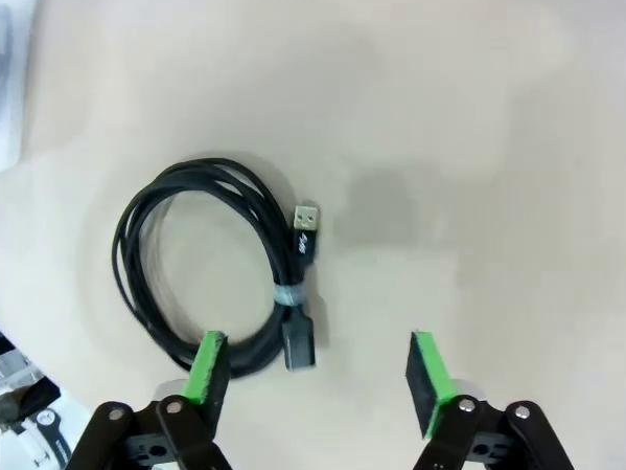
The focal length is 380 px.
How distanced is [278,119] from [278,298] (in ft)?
0.33

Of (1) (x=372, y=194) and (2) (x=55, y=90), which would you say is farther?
(2) (x=55, y=90)

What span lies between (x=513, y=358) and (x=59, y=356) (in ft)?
1.54

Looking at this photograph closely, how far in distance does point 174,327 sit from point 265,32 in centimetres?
21.6

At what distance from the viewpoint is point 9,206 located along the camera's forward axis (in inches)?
14.08

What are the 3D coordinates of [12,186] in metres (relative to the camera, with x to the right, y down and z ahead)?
(-0.359, -0.060, 0.347)

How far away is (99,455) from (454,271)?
0.17 metres

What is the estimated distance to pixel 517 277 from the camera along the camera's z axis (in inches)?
6.76

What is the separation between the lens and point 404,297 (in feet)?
0.65

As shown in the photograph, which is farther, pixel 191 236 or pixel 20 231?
pixel 20 231

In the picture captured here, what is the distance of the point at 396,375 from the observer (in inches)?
8.20

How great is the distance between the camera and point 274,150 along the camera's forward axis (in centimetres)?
20.8

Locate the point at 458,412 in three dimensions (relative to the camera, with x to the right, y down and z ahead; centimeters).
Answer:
(3.9, 4.7, 8.9)

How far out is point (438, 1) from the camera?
0.16m

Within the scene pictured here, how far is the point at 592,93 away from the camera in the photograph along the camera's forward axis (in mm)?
138

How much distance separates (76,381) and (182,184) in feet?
1.07

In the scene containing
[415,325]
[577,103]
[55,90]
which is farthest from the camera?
[55,90]

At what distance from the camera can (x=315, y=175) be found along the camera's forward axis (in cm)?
20.2

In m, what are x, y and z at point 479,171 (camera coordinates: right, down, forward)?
(0.080, -0.031, 0.169)

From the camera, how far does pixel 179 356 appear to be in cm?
25.6

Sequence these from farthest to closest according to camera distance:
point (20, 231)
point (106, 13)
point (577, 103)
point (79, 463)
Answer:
point (20, 231)
point (106, 13)
point (577, 103)
point (79, 463)

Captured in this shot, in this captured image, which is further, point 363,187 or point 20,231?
point 20,231

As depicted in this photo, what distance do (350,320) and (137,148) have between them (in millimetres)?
190
